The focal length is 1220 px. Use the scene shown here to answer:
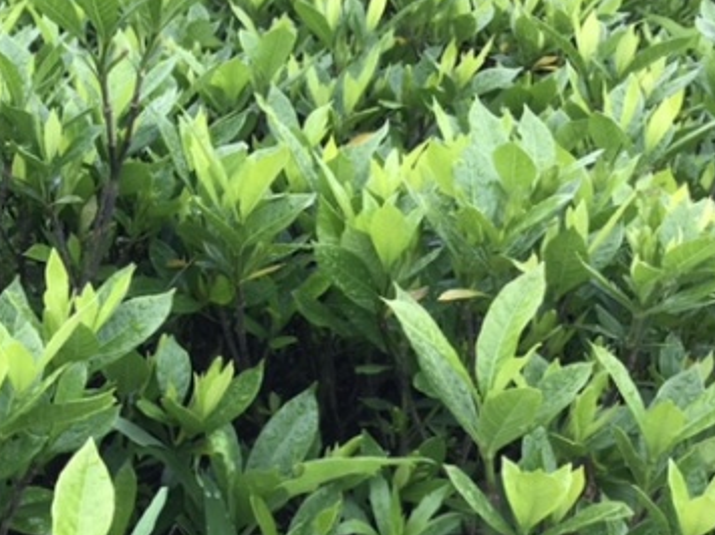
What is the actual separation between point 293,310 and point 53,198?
40cm

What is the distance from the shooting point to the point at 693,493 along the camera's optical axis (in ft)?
5.25

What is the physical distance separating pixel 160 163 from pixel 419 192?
41 cm

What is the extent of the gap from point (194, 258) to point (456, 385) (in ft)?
1.77

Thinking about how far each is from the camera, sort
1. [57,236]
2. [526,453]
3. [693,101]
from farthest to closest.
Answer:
[693,101], [57,236], [526,453]

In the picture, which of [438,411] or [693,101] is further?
[693,101]

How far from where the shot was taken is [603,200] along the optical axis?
183cm

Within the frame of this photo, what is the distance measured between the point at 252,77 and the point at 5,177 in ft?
1.79

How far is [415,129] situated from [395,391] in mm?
635

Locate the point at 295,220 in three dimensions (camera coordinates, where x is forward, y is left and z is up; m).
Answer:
(1.80, 0.09, 0.07)

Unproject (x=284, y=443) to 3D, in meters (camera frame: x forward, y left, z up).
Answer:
(1.57, 0.09, -0.23)

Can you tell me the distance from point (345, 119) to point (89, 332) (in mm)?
937

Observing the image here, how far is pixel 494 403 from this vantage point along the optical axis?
1.40m

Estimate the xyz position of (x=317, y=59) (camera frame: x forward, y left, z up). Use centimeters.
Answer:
(238, 8, 41)

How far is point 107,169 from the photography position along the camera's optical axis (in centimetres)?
178

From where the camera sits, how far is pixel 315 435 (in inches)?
62.6

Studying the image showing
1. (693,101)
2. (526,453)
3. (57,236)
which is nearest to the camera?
(526,453)

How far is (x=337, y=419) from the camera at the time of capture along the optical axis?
75.5 inches

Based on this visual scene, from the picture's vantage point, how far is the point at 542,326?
174 cm

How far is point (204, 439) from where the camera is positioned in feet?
5.25

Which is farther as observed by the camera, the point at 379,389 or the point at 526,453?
the point at 379,389

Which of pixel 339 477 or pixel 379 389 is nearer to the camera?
pixel 339 477

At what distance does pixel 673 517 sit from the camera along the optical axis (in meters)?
1.53
